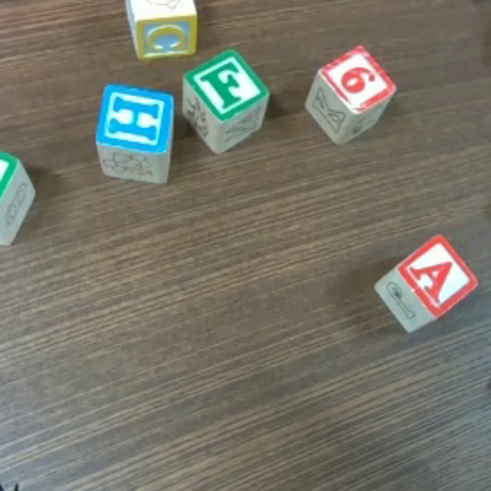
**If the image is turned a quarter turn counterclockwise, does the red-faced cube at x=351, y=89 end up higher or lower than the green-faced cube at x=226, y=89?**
Higher.

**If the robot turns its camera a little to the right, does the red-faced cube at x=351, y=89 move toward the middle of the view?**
Yes.

